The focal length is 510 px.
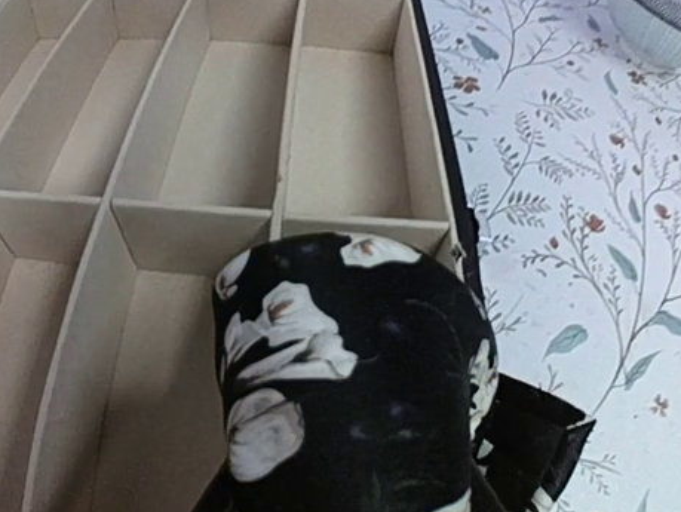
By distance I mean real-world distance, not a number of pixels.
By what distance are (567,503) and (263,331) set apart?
0.504 feet

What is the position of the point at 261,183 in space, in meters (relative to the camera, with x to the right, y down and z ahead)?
(-0.036, -0.033, 0.228)

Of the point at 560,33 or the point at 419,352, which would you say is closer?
the point at 419,352

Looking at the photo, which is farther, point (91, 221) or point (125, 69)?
point (125, 69)

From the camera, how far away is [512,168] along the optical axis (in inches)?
10.00

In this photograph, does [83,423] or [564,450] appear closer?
[564,450]

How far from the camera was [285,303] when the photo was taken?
77 mm

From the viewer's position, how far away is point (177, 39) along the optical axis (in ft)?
0.706

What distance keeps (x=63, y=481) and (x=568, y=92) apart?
0.341m

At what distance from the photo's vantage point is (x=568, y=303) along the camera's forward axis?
8.34 inches

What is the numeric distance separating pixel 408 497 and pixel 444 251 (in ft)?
0.381

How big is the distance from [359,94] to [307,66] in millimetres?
37

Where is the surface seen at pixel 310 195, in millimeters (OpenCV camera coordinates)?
(-13, -28, 228)

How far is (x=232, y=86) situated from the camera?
262 mm

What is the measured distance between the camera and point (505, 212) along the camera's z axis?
0.236 m

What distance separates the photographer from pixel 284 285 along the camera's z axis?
0.079 m

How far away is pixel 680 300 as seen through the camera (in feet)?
0.719

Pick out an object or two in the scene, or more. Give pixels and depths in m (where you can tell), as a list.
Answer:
- box (198,218): 0.162 m
- rolled tie (344,396)
